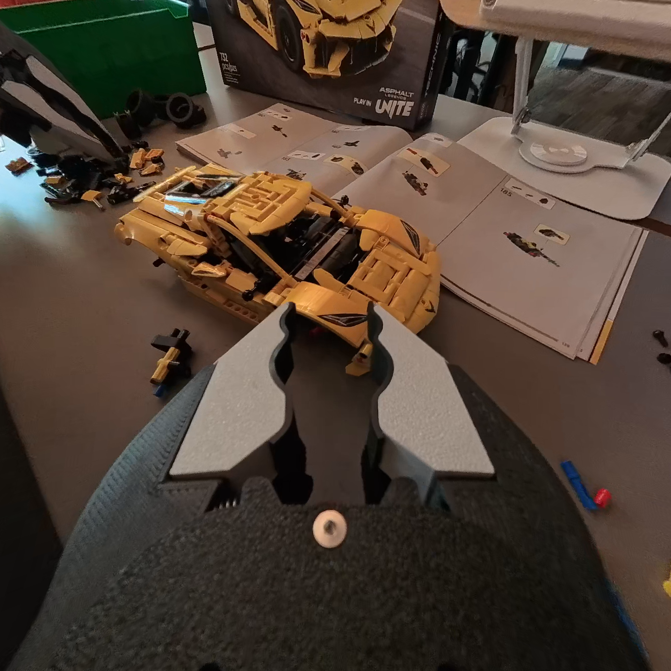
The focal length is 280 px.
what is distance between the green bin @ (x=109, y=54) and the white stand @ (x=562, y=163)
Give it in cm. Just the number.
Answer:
63.0
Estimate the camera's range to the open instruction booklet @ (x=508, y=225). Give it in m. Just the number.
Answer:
0.281
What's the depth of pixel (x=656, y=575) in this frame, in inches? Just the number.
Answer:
5.4
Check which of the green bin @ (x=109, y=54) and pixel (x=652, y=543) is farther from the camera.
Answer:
green bin @ (x=109, y=54)
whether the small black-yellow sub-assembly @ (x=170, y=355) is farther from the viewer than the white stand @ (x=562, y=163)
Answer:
No.
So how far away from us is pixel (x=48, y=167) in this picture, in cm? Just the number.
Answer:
37.2
